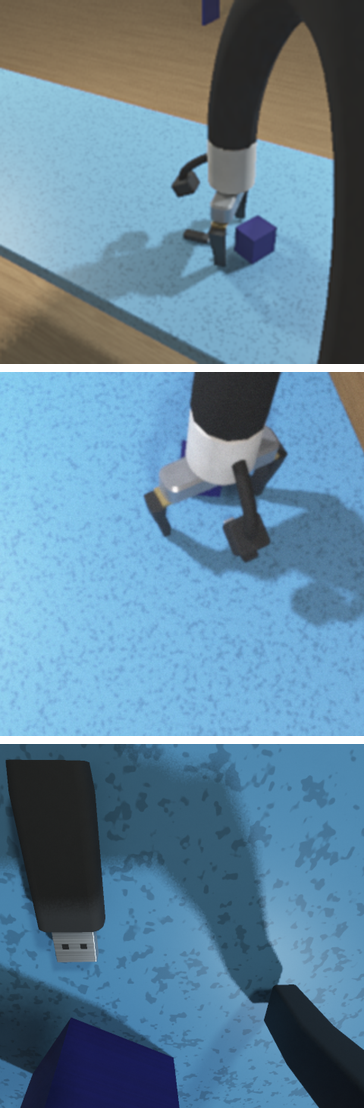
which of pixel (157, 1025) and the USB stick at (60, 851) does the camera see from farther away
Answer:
Pixel (157, 1025).
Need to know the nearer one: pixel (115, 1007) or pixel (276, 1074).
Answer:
Pixel (115, 1007).
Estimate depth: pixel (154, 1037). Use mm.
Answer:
109mm.
